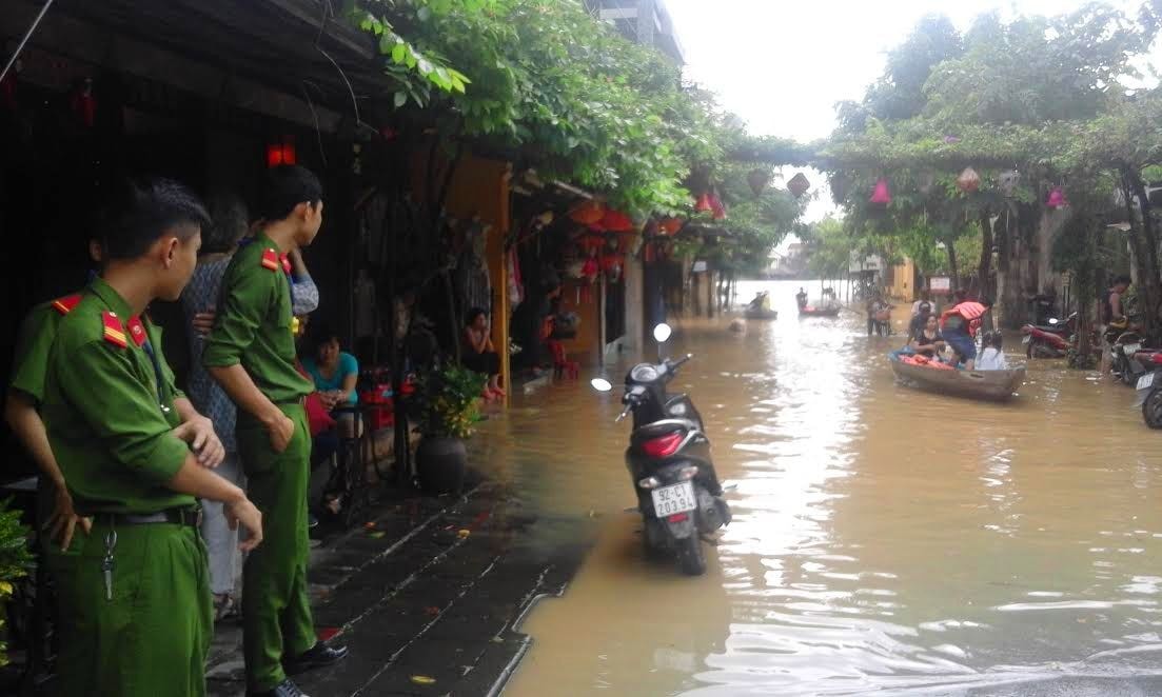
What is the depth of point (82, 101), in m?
5.191
